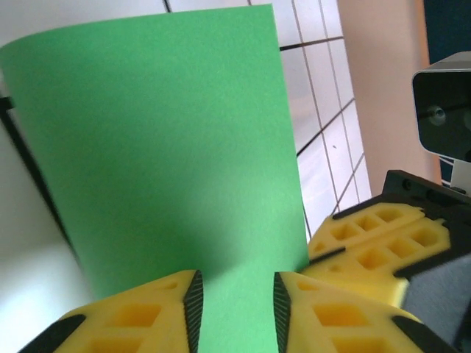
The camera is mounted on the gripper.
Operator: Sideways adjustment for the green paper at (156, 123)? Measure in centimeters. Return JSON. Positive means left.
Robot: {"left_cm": 2.5}
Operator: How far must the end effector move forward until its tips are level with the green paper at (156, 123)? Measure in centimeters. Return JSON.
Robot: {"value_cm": 1.7}
